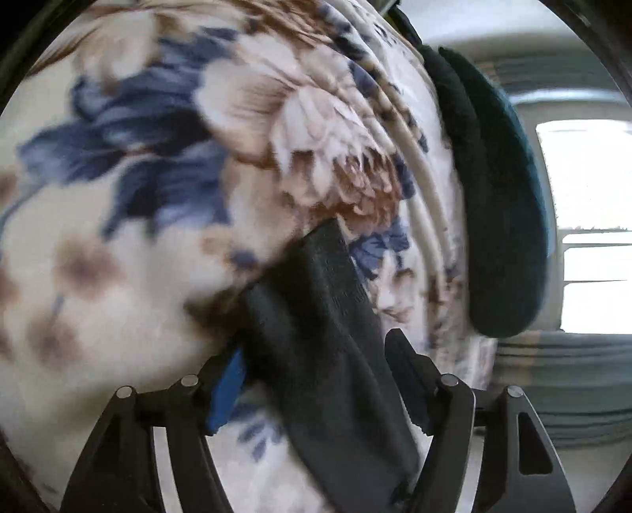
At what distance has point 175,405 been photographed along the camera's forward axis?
0.053 m

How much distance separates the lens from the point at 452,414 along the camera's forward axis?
0.049 m

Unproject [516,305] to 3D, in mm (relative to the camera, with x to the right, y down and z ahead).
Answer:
(498, 101, 454)

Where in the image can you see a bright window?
(592, 221)

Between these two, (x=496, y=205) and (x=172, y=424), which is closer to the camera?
(x=172, y=424)

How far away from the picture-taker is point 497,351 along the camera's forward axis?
127.4cm

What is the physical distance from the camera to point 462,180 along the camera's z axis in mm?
532

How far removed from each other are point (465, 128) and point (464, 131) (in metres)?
0.012

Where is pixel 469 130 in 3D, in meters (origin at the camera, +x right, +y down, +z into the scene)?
(0.413, -0.368, 0.489)

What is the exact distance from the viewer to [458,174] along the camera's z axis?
534 mm

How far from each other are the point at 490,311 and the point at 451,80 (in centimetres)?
66.7

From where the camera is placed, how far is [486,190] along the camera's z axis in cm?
50.2

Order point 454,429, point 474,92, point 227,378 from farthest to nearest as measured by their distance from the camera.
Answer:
1. point 474,92
2. point 227,378
3. point 454,429

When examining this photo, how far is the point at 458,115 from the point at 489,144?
0.117m

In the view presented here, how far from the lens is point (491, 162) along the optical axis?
481 mm

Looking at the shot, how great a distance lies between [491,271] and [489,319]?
0.424 ft

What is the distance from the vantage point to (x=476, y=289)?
54.2 cm

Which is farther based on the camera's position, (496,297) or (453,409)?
(496,297)
